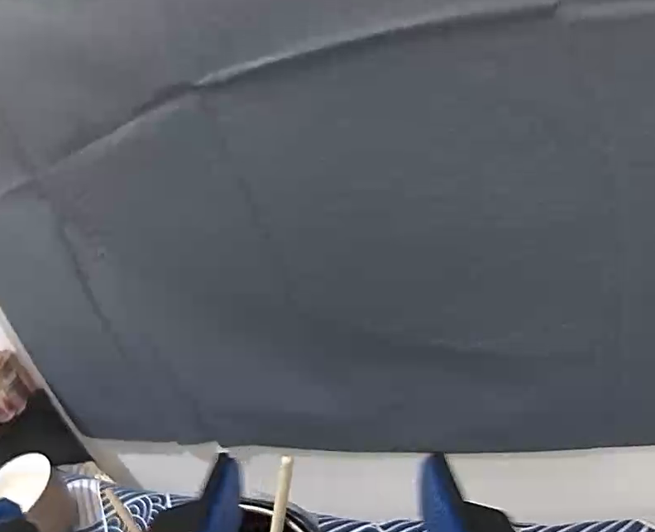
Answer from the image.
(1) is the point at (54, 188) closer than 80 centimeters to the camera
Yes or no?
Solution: yes
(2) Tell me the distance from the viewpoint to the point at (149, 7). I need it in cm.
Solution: around 27.8 centimeters
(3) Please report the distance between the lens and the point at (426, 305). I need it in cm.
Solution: around 32.1 centimeters
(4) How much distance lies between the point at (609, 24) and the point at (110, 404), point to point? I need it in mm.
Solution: around 551 millimeters
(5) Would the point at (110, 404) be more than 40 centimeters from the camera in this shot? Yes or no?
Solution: yes
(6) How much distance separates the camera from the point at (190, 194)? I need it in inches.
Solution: around 13.2 inches
